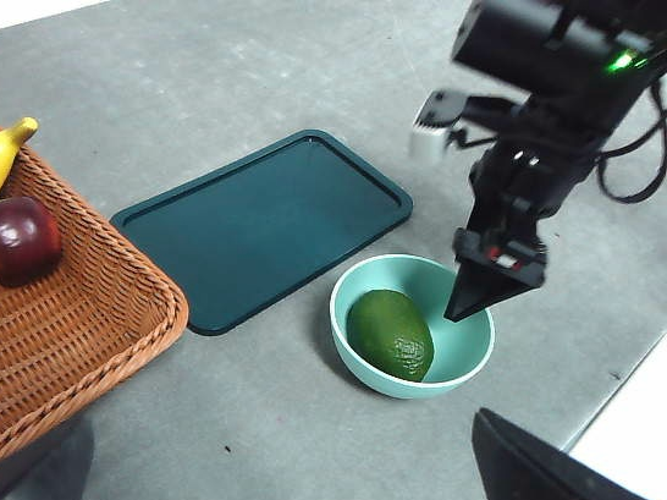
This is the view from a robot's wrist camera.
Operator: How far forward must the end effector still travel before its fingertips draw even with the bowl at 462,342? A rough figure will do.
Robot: 28cm.
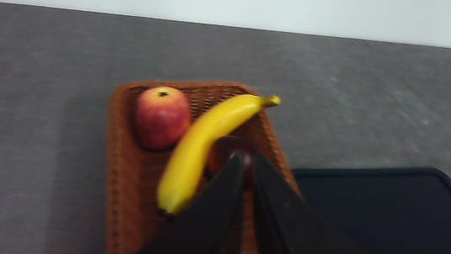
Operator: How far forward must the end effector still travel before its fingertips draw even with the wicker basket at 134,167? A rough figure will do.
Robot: 27cm.
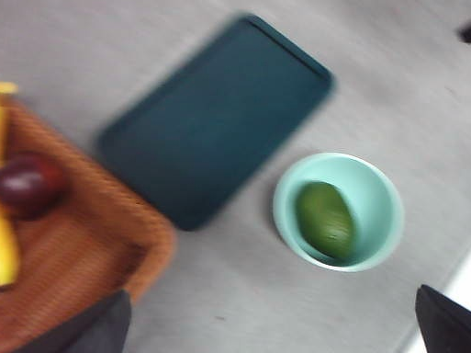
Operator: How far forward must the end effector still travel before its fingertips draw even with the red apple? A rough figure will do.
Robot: 27cm.
